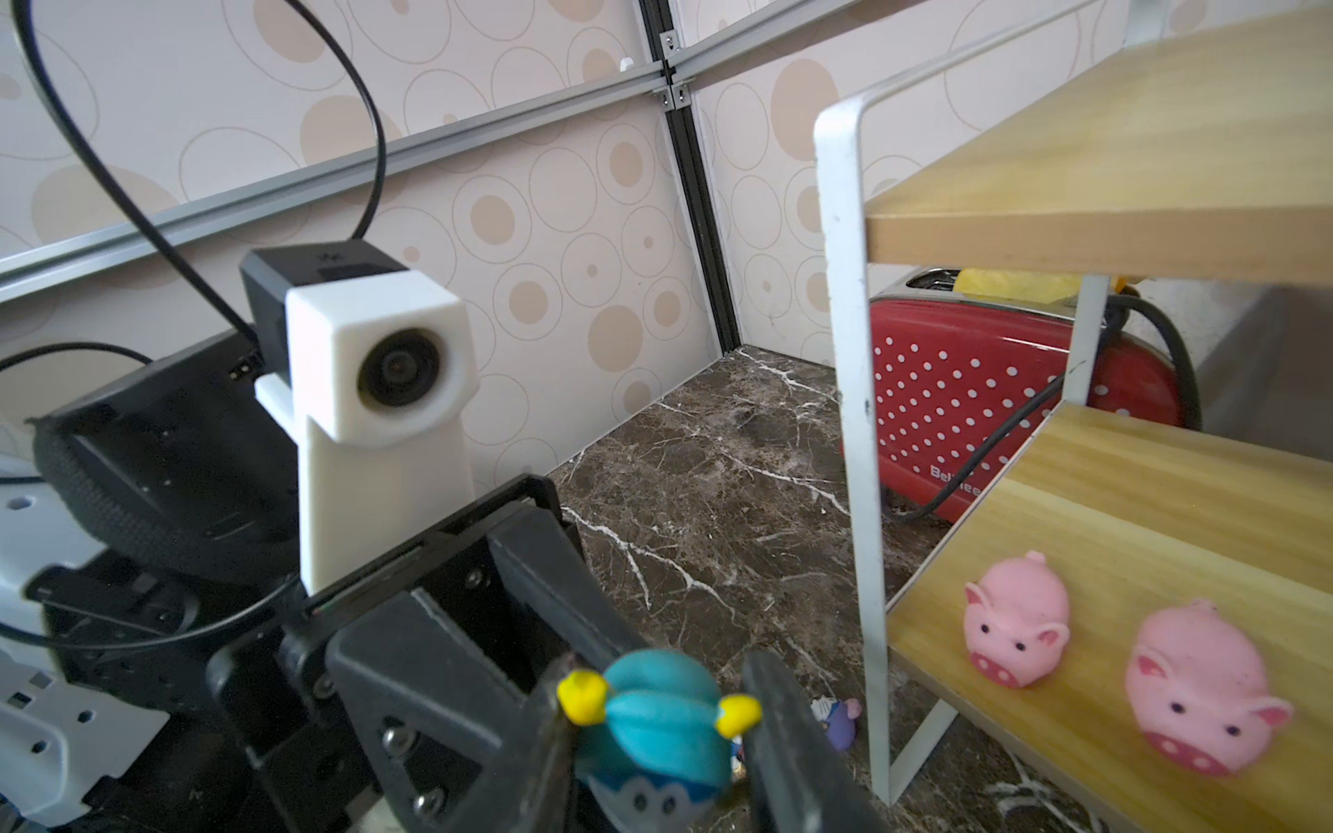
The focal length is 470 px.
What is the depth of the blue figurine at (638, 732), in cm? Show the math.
Actual size ≈ 3.1 cm
Edge pixels: (561, 683), (724, 788)
Size in pixels = √((724 - 561)² + (788 - 683)²) = 194 px
Distance from the camera = focal length × actual size / size in pixels = 470 × 3.1 / 194 = 7.5 cm
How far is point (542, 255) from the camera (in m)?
0.681
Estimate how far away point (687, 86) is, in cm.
69.4
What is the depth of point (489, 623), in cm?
14.6
